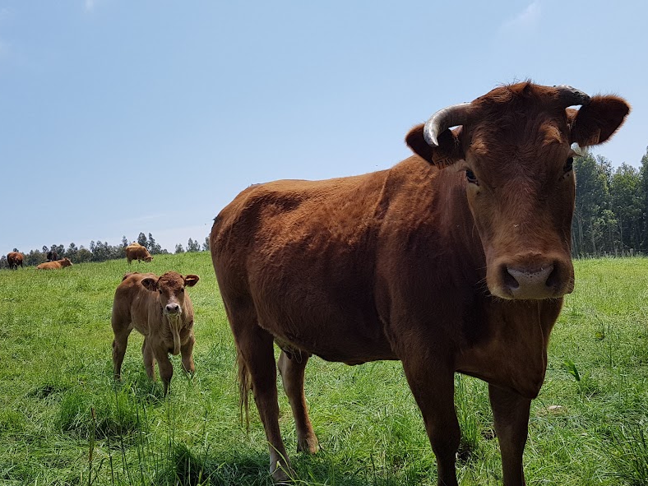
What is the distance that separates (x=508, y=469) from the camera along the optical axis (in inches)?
111

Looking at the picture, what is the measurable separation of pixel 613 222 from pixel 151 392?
8108 cm

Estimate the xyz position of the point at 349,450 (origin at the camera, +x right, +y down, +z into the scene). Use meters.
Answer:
(0.20, 1.70, 3.92)

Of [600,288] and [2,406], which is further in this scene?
[600,288]

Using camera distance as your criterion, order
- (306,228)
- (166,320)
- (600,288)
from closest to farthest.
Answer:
(306,228)
(166,320)
(600,288)

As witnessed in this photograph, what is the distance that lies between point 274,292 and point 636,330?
543 cm

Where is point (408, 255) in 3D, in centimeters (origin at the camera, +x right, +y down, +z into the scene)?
(49, 7, 278)

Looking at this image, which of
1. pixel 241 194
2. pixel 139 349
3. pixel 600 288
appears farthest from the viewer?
pixel 600 288

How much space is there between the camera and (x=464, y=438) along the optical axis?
146 inches

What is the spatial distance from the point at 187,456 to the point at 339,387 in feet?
8.35

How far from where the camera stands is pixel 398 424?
3915mm

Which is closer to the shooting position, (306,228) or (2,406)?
(306,228)

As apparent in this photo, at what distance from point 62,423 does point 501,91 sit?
4.94 metres

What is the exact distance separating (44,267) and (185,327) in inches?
1035

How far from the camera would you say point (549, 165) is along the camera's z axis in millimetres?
2200

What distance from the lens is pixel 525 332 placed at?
8.27 feet

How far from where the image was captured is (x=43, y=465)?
3.84 metres

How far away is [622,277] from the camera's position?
542 inches

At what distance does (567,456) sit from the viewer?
3.30m

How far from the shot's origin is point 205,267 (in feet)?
73.8

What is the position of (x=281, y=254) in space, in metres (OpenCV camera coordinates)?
(-0.33, 0.09, 3.72)

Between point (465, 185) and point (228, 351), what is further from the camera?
point (228, 351)

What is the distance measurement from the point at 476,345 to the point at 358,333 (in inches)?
33.4
